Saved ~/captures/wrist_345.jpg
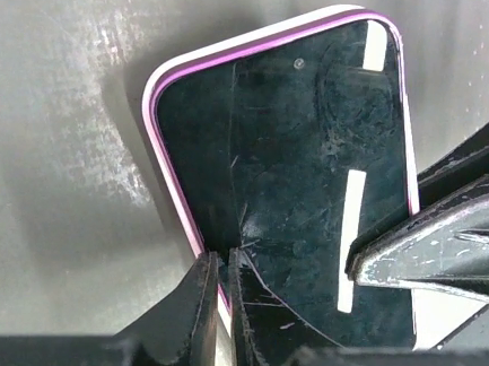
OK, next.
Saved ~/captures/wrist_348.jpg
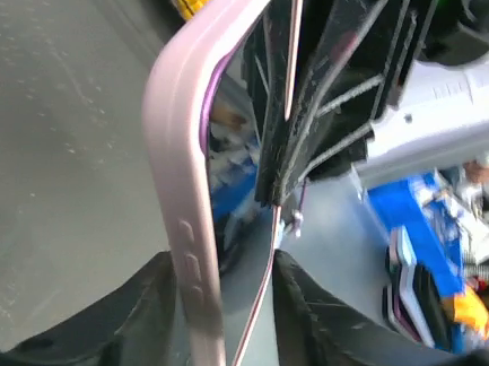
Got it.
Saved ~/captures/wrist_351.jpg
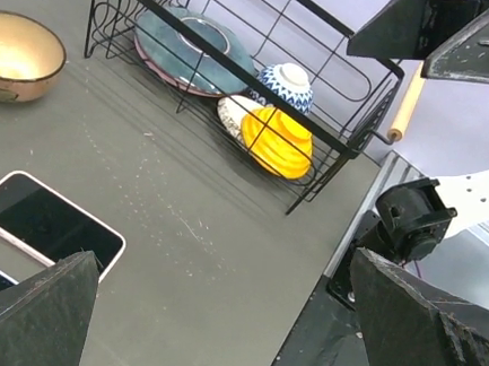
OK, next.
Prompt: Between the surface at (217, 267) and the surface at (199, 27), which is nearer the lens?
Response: The surface at (217, 267).

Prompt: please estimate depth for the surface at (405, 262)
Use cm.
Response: Roughly 57.7 cm.

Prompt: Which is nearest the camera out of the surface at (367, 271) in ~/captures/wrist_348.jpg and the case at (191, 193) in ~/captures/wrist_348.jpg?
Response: The case at (191, 193) in ~/captures/wrist_348.jpg.

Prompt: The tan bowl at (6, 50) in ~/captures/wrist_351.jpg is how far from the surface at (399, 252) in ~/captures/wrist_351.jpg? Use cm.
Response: Roughly 56.6 cm.

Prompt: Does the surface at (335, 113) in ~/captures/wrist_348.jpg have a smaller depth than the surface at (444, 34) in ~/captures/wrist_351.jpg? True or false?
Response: True.

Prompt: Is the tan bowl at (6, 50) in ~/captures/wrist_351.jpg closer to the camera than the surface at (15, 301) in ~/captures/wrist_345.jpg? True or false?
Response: False.

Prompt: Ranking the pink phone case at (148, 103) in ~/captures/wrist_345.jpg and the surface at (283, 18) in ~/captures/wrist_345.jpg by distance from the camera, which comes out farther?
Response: The surface at (283, 18) in ~/captures/wrist_345.jpg.

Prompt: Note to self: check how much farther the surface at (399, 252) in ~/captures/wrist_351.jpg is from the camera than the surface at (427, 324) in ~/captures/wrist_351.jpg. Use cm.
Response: Roughly 47.4 cm.

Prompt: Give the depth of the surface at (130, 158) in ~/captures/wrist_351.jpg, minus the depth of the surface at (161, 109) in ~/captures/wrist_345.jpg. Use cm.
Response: 45.3 cm.

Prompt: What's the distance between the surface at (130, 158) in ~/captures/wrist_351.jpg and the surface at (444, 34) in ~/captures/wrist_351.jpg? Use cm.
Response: Roughly 38.7 cm.

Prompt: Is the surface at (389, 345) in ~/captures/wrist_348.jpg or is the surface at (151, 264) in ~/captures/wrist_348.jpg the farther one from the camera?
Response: The surface at (151, 264) in ~/captures/wrist_348.jpg.

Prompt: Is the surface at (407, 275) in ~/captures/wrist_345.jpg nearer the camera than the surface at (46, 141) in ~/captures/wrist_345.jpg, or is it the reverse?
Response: The surface at (46, 141) in ~/captures/wrist_345.jpg.

